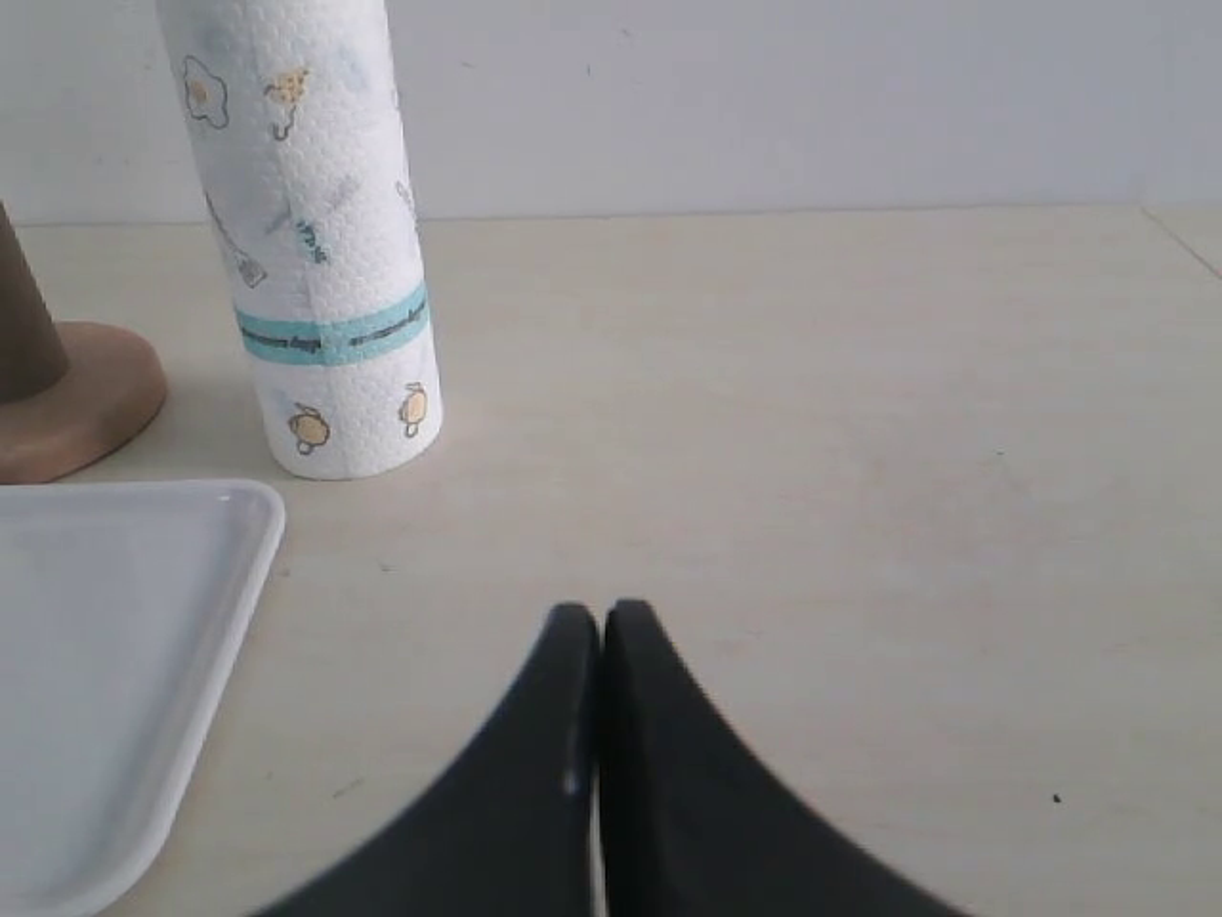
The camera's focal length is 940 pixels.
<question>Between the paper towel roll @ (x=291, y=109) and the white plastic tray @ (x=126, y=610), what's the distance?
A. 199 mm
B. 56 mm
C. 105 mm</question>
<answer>A</answer>
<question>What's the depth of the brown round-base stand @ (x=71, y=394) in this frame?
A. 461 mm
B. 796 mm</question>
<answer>A</answer>
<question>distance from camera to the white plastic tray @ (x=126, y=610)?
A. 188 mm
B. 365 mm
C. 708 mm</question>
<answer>B</answer>
